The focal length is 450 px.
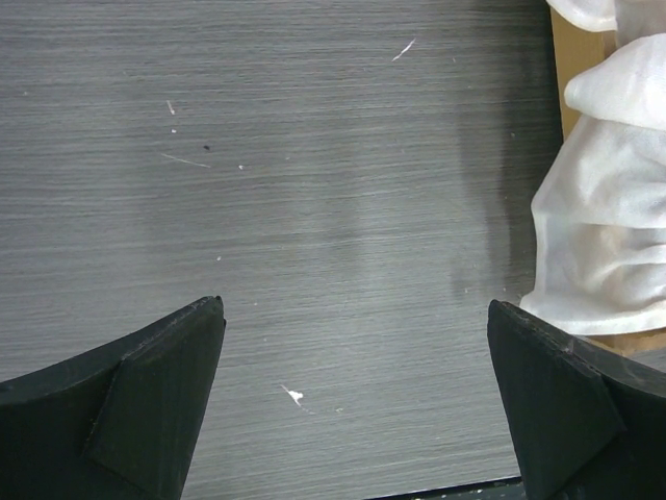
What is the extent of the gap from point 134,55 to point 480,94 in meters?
0.269

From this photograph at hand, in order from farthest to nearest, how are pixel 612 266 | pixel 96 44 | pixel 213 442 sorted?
pixel 213 442 → pixel 96 44 → pixel 612 266

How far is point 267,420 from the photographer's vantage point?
37.1 cm

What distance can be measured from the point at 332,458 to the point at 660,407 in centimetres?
35.6

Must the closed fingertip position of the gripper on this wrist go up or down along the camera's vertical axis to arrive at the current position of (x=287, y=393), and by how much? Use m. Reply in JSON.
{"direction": "down", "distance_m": 0.099}

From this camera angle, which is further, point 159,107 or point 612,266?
point 159,107

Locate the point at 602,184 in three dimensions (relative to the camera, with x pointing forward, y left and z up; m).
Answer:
(0.268, -0.167, 0.040)

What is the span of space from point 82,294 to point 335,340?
19.7 cm

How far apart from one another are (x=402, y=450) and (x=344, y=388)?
77 mm

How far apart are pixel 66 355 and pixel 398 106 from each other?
1.060 ft

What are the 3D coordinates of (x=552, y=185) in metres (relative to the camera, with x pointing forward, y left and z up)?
(0.302, -0.152, 0.044)

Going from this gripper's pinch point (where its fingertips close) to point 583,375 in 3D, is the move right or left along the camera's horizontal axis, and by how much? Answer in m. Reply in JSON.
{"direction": "right", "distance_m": 0.040}

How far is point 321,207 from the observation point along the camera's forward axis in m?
0.361

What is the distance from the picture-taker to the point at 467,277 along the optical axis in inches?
14.74

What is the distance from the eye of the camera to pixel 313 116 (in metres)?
0.355

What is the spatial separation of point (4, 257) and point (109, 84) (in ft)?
0.492

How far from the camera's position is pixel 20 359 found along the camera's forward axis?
1.158 ft

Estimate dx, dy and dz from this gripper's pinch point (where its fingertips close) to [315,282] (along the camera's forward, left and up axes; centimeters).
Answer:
(21.6, 2.0, -0.8)

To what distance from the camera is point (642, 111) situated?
238 millimetres

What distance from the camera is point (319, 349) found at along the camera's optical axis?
370mm

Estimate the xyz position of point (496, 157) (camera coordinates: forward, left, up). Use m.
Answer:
(0.368, -0.137, 0.077)

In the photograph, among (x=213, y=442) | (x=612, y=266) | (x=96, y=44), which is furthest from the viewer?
(x=213, y=442)

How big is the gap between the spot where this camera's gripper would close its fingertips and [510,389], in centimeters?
5.4

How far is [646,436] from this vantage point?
63 mm

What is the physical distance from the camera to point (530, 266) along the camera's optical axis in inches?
14.90

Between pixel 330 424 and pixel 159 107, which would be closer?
pixel 159 107
